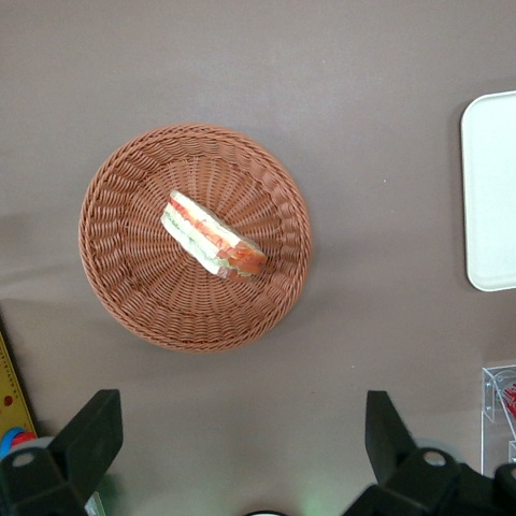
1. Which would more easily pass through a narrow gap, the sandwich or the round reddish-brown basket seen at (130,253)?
The sandwich
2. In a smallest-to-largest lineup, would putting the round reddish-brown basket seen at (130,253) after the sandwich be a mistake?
No
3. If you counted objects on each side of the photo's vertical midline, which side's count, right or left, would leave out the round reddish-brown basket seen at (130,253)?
Right
